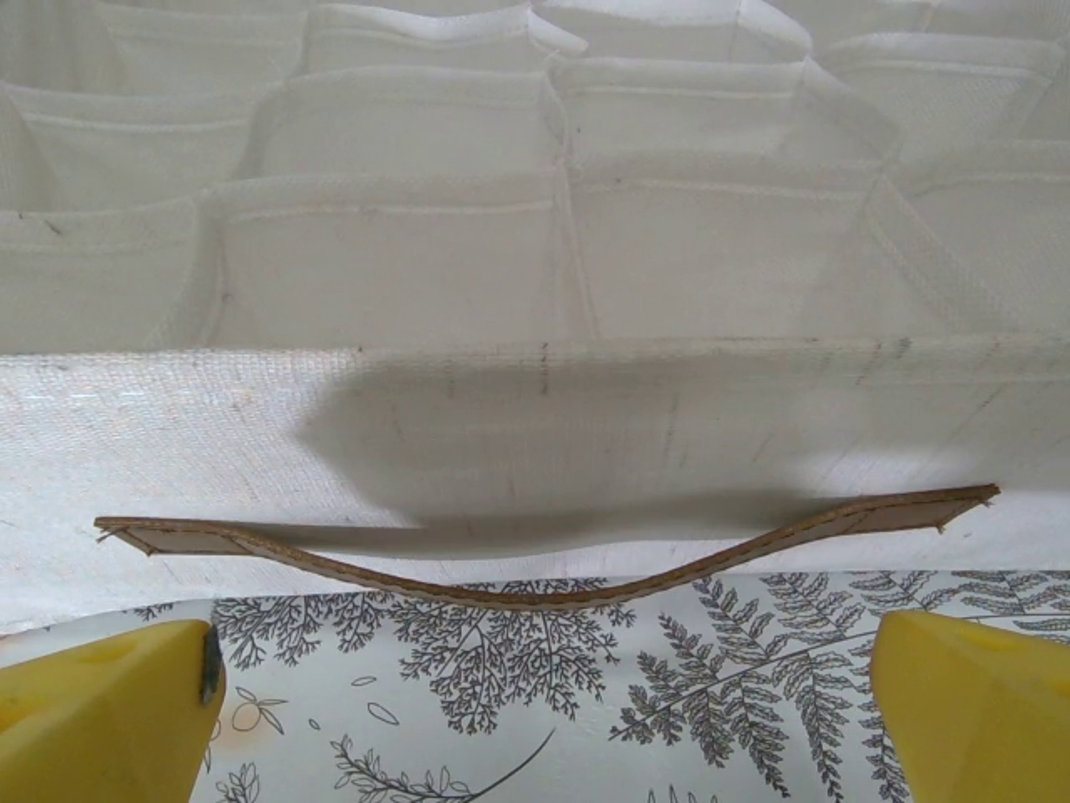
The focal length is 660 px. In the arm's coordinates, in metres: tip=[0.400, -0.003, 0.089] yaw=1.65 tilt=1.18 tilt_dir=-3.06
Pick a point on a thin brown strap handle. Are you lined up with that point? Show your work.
Thin brown strap handle: at (927, 509)
Spot straight below the gripper: (552, 778)
Error right in the image: about 0.076 m
Error up in the image: about 0.034 m
Image right, in the arm's axes = (cos(yaw), sin(yaw)) = (cos(1.65), sin(1.65)) = (-0.079, 0.997)
Image up, in the arm's axes = (-sin(yaw), cos(yaw)) = (-0.997, -0.079)
Move = error right * image right + error up * image up = 0.076 * (-0.079, 0.997) + 0.034 * (-0.997, -0.079) = (-0.040, 0.073) m
New position = tip + move = (0.400, -0.003) + (-0.040, 0.073) = (0.360, 0.070) m
Length of the move = sqrt((-0.040)^2 + 0.073^2) = 0.083 m
Lined up (within 0.02 m)? 0.083 >= 0.02, so no
